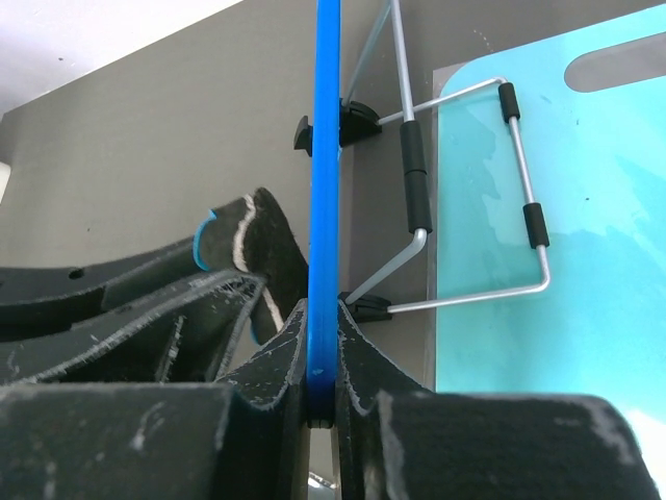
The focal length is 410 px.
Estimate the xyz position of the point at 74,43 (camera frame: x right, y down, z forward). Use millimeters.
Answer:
(-386, -314, 602)

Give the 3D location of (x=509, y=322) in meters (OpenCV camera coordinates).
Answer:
(0.106, 0.041, 0.243)

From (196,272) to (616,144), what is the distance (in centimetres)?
24.8

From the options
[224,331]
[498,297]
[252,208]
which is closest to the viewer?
[252,208]

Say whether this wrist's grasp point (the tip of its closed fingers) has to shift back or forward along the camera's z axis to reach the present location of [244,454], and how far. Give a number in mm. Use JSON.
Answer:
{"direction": "back", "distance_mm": 107}

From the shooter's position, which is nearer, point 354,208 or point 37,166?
point 354,208

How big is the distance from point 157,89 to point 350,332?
53.5 cm

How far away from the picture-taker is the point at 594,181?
0.240m

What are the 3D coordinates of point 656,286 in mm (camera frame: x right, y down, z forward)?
(170, 18, 212)

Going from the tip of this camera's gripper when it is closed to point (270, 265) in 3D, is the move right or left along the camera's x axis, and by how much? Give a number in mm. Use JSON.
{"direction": "left", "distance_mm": 21}

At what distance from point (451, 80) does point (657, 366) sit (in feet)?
0.745

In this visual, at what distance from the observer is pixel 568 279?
0.234 meters

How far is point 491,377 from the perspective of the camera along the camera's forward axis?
240 millimetres

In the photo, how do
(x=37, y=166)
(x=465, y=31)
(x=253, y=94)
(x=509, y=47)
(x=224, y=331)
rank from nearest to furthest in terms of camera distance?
(x=224, y=331) < (x=509, y=47) < (x=465, y=31) < (x=253, y=94) < (x=37, y=166)

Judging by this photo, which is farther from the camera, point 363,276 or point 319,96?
point 363,276

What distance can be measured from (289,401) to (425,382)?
21.0 cm

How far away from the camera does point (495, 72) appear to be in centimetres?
29.1

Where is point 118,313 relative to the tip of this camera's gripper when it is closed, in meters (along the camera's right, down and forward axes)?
(-0.079, 0.003, 0.007)

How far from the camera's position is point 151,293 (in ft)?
0.566

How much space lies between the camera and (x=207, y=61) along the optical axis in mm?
489

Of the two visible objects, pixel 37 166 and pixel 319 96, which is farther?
pixel 37 166

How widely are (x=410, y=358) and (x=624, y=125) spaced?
193 mm

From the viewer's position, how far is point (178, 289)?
0.510ft

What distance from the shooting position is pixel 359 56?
36.5 cm

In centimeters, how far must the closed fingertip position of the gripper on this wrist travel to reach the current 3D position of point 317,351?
5.8

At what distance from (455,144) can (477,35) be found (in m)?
0.093

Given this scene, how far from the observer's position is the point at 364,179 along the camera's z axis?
1.068 ft
